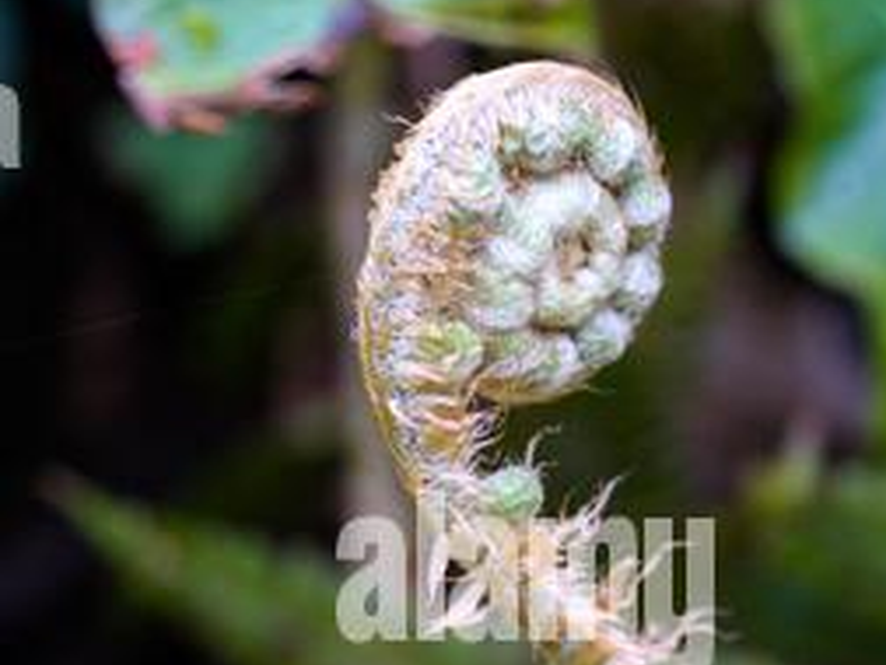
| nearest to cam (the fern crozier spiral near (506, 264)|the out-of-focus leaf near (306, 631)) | fern crozier spiral |
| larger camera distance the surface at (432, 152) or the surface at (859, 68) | surface at (859, 68) |
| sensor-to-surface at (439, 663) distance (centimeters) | 55.5 |
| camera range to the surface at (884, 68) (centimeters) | 56.6 |
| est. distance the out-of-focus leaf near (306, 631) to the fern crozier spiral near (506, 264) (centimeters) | 25.2 |
